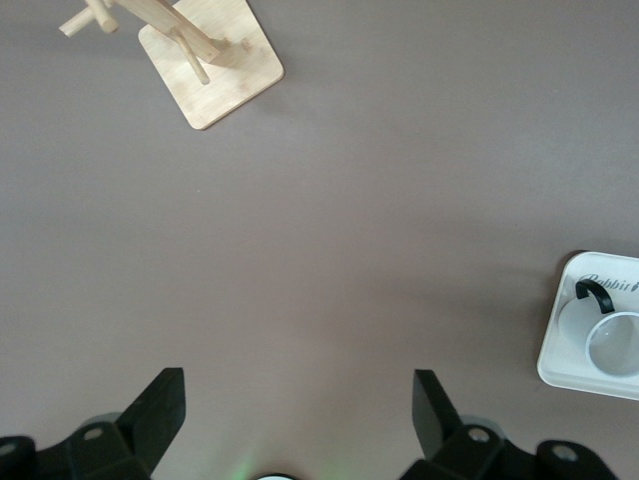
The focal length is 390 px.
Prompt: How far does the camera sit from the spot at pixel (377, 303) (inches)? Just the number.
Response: 24.2

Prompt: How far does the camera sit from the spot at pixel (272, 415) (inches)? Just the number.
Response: 26.5

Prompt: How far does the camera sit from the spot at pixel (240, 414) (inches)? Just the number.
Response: 26.7

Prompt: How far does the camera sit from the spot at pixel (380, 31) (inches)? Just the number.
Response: 21.1

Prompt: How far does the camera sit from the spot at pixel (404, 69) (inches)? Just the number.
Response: 21.4

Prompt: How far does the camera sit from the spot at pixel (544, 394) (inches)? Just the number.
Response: 24.5

